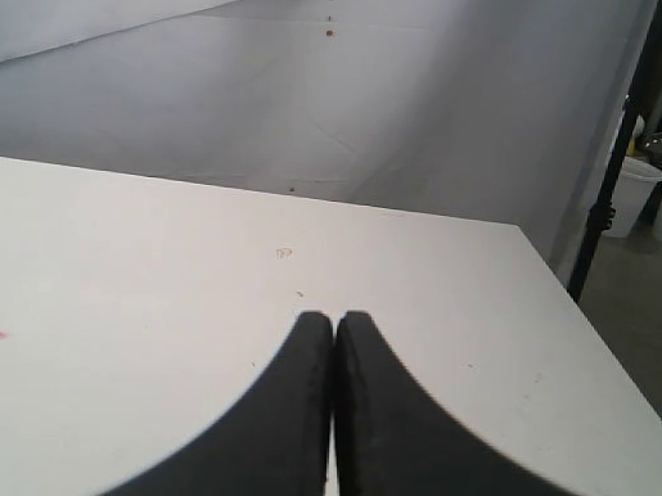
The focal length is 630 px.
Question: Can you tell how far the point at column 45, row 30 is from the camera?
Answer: About 85.1 cm.

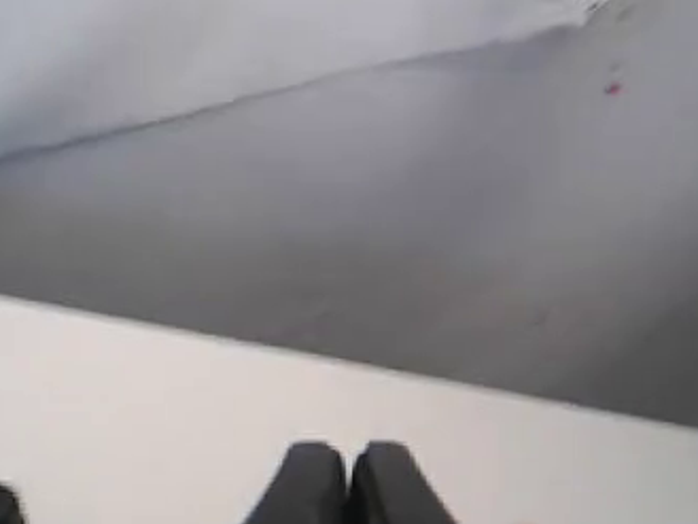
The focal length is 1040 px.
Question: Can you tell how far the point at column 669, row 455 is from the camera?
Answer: About 70.2 cm.

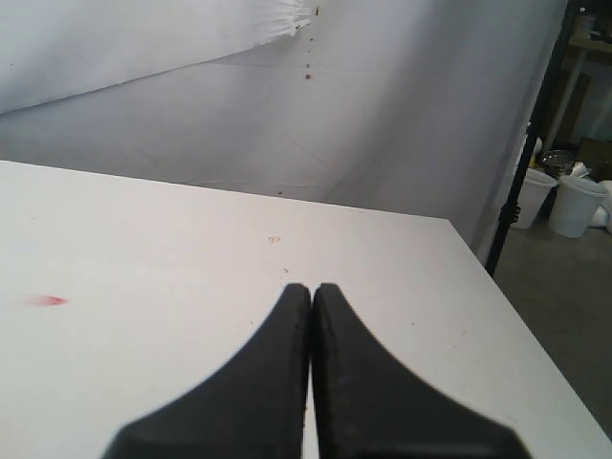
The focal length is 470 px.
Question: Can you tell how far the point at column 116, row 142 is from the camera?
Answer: About 93.5 cm.

